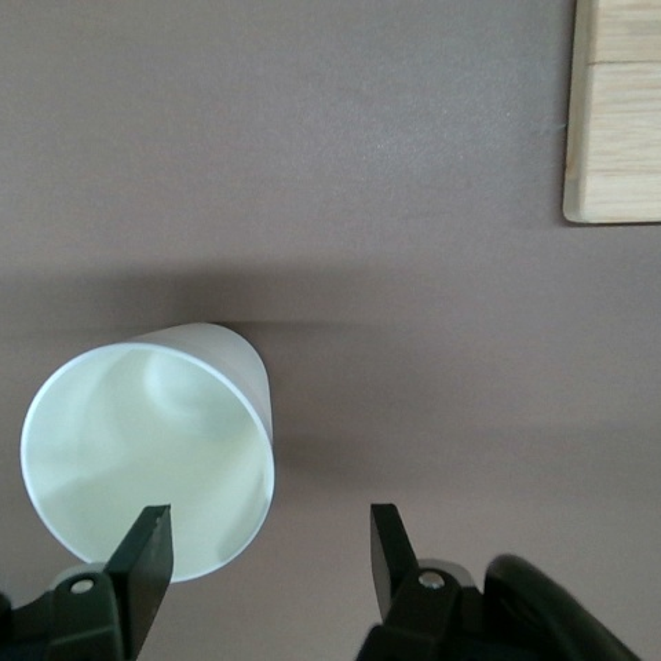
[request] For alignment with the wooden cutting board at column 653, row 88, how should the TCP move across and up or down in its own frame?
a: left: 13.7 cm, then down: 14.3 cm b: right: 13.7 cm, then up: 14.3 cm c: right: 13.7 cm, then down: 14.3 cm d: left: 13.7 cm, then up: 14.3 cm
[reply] b
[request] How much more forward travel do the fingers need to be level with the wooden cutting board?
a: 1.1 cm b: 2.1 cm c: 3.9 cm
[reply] c
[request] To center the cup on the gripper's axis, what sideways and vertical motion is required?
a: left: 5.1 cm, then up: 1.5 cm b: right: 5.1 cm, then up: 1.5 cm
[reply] a
